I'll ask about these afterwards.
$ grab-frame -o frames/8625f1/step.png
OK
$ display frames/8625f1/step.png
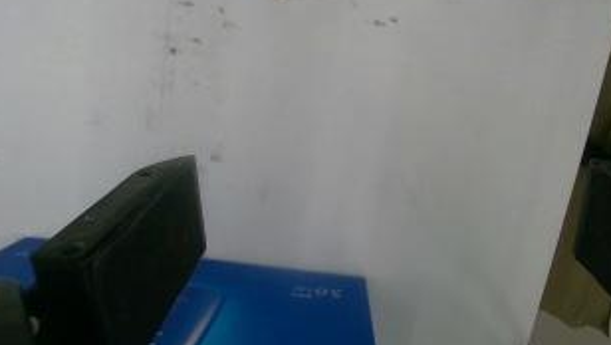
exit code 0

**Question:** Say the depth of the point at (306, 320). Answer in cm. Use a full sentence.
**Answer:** The depth at the point at (306, 320) is 26.5 centimetres.

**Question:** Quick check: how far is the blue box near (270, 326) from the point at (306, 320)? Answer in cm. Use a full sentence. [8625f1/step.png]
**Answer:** As the crow flies, the blue box near (270, 326) to the point at (306, 320) is 2.3 centimetres.

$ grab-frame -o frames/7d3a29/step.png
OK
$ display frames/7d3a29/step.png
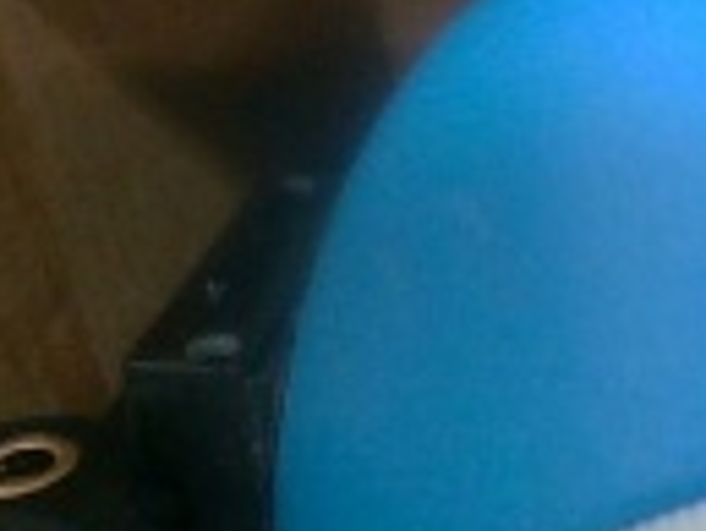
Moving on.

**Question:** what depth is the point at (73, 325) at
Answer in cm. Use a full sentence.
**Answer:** Measured from the camera, the point at (73, 325) is 9.2 centimetres away.

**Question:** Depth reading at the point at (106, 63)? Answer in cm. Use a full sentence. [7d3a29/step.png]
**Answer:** Seen from the camera, the point at (106, 63) lies at a depth of 11.3 centimetres.

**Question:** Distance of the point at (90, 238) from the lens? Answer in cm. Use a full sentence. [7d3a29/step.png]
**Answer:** The point at (90, 238) is at a depth of 10.5 centimetres.

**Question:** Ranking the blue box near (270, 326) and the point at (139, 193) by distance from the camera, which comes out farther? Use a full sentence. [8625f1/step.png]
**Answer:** Of the blue box near (270, 326) and the point at (139, 193), the one with the larger depth is the blue box near (270, 326).

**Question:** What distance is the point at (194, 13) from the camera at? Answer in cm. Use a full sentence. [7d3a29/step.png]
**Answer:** Relative to the camera, the point at (194, 13) sits at a depth of 13.6 centimetres.

